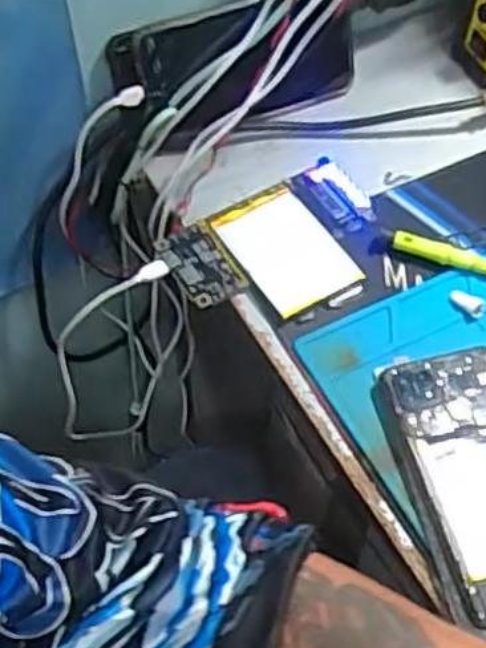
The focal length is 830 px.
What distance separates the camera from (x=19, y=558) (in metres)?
0.31

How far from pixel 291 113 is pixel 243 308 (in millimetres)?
170

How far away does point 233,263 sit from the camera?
1.789ft

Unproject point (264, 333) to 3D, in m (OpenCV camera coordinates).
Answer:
(0.014, 0.008, 0.525)

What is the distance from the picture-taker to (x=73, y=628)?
13.04 inches

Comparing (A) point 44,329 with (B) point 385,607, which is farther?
(A) point 44,329

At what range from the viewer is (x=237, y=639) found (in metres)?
0.34

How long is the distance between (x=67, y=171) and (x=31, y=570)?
1.223 ft

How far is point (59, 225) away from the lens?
2.110 ft

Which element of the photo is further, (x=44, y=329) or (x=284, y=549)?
(x=44, y=329)

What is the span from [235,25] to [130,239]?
0.561 feet

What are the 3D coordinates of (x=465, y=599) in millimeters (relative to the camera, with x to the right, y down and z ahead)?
(116, 144, 414)

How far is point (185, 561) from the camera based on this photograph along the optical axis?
350mm

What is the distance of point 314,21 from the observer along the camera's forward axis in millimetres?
540

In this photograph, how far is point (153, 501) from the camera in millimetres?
363

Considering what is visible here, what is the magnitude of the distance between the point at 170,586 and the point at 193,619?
1.7 cm

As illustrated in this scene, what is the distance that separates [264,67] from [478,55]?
0.640 feet

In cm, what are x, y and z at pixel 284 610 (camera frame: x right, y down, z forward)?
(1.8, 12.2, 34.0)

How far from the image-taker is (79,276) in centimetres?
69.4

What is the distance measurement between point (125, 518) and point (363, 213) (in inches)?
11.49
